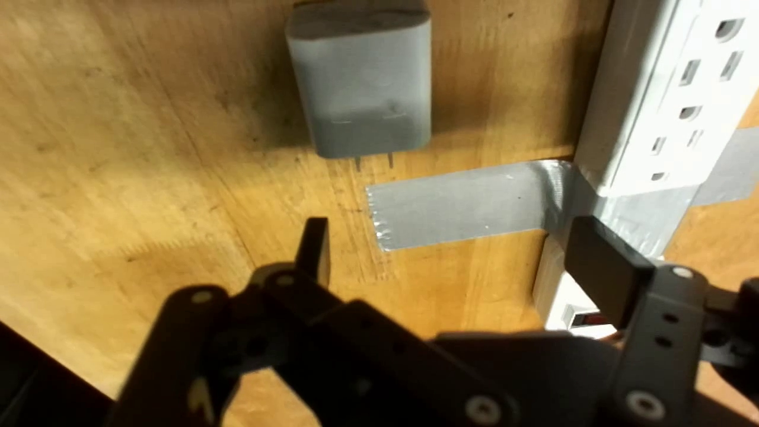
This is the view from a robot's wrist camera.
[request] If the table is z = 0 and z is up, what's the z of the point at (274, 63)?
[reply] It's 0.0 centimeters up.
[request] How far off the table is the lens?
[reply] The camera is at 14.9 centimeters.
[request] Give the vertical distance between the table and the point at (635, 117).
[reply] It's 2.7 centimeters up.
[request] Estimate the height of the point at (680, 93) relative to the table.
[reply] It's 2.7 centimeters up.
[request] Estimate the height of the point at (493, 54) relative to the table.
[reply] Its height is 0.0 centimeters.
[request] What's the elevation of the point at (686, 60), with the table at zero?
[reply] It's 2.7 centimeters up.
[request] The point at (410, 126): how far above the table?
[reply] Its height is 2.7 centimeters.
